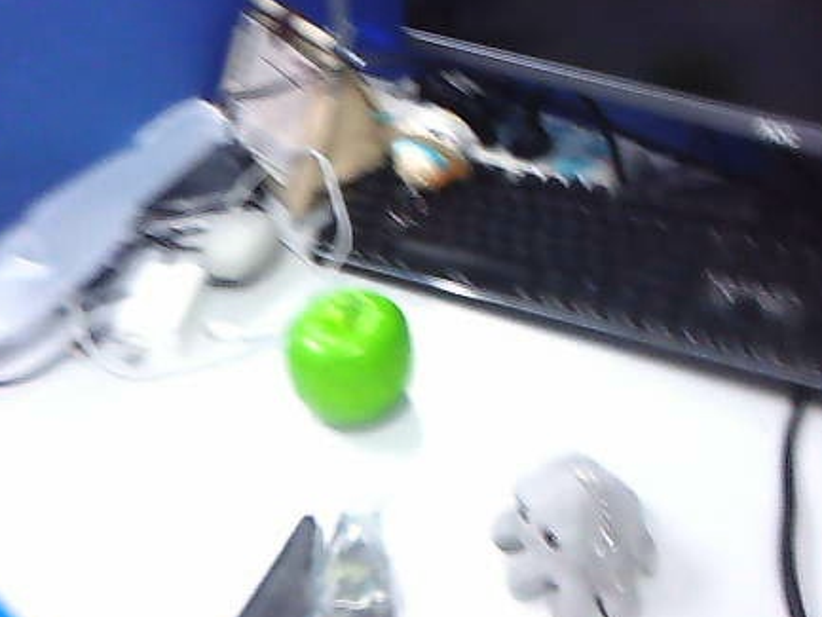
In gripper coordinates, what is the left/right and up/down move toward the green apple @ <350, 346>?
Left by 0.030 metres, down by 0.260 metres.
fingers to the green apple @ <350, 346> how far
0.411 metres.
